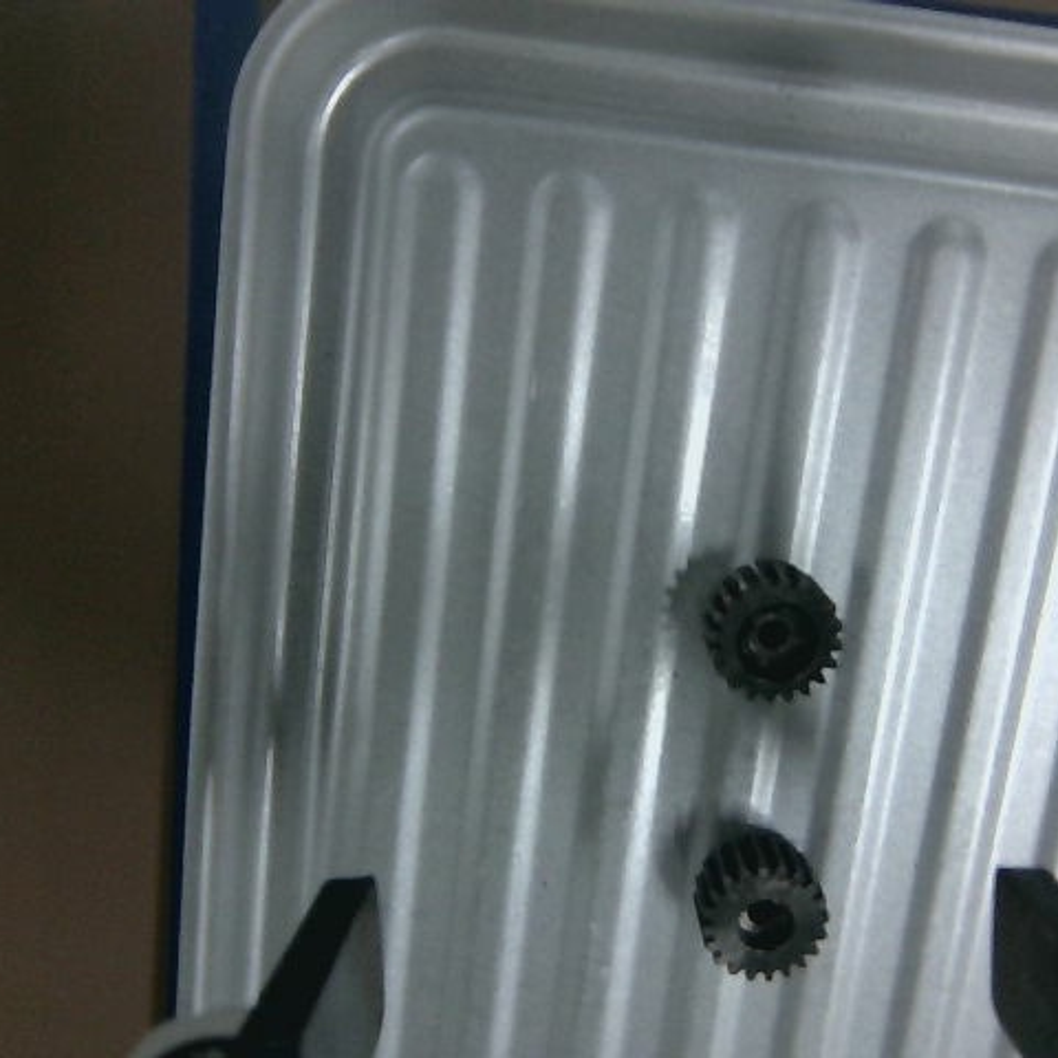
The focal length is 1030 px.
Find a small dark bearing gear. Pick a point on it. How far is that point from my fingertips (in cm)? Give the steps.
Where the fingertips would meet: pixel (679, 898), depth ≈ 16.0 cm
Small dark bearing gear: pixel (772, 627), depth ≈ 16.4 cm
Ahead = object depth - fingertip depth = 16.4 - 16.0 = 0.4 cm
Right of the fingertips ≈ 1.5 cm
Down from the fingertips ≈ -4.2 cm
Distance = sqrt(ahead^2 + right^2 + down^2) = sqrt(0.4^2 + 1.5^2 + (-4.2)^2) = 4.5 cm
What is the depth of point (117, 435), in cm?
16.9
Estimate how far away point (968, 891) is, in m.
0.18
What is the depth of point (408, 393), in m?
0.17
